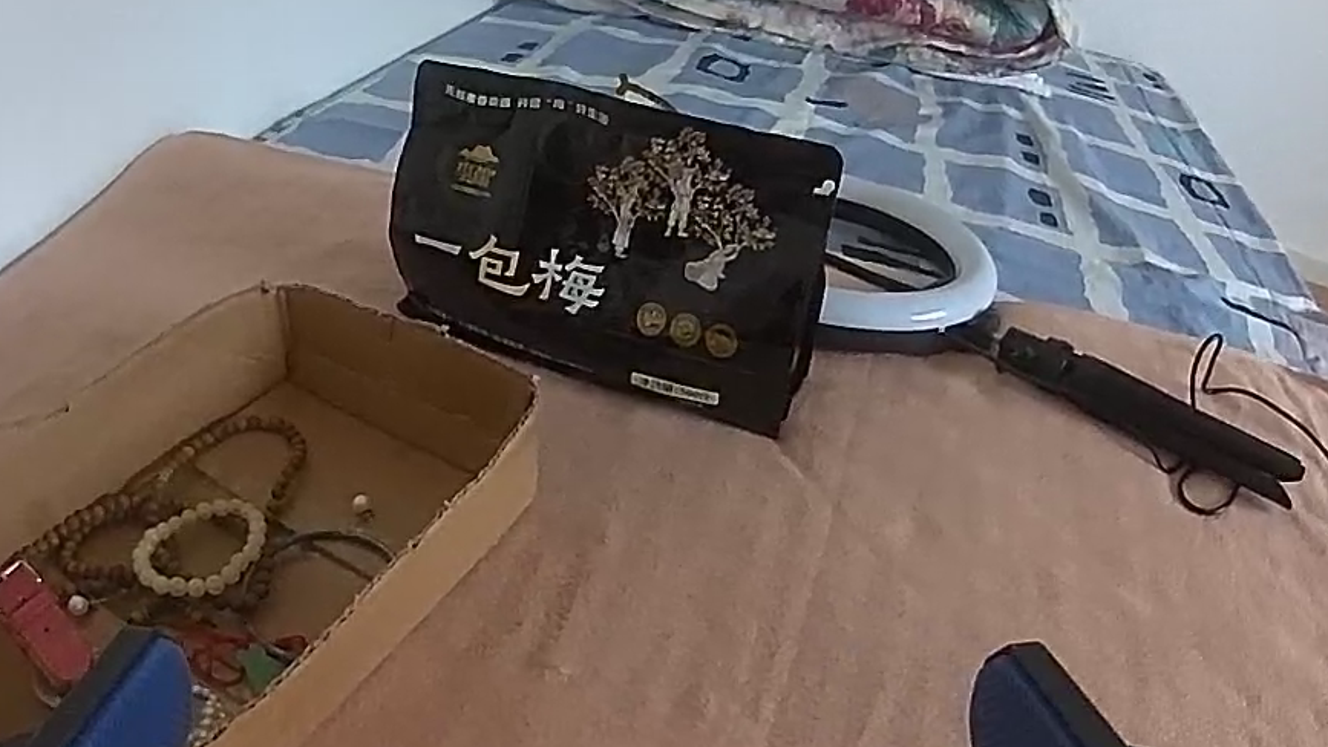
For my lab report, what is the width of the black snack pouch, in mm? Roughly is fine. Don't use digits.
one hundred forty-six millimetres
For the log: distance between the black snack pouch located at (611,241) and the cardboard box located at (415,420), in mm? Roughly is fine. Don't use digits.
one hundred thirty-five millimetres
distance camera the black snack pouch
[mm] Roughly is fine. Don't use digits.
four hundred eighty-two millimetres
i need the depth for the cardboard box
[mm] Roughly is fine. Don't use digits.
four hundred forty-six millimetres
